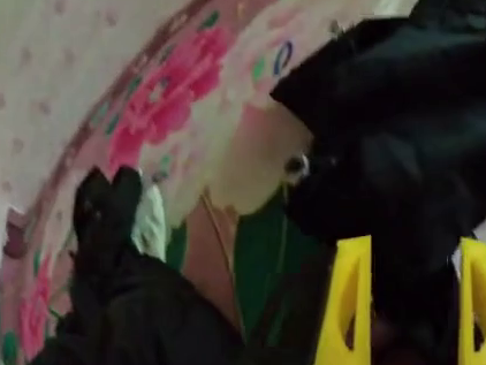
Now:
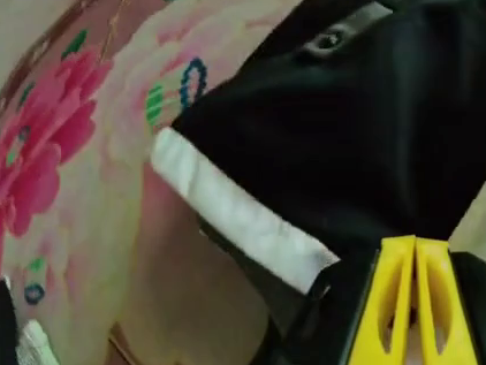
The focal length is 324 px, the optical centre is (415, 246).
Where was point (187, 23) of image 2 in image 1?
[288, 15]
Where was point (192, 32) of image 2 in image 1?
[291, 23]
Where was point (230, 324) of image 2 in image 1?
[264, 183]
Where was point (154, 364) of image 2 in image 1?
[219, 205]
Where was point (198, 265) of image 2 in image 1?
[259, 154]
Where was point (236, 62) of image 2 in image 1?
[311, 45]
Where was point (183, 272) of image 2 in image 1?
[250, 158]
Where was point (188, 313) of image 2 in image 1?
[246, 178]
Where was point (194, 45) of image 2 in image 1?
[289, 31]
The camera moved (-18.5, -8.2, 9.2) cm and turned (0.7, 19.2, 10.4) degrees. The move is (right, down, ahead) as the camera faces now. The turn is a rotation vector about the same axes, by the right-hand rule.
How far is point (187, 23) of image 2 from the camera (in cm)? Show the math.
Same point in image 1: (288, 15)
Lens distortion: too large to triangulate
Estimated depth ≈ 34.2 cm
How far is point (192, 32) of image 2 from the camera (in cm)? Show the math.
Same point in image 1: (291, 23)
Lens distortion: too large to triangulate
Estimated depth ≈ 33.0 cm
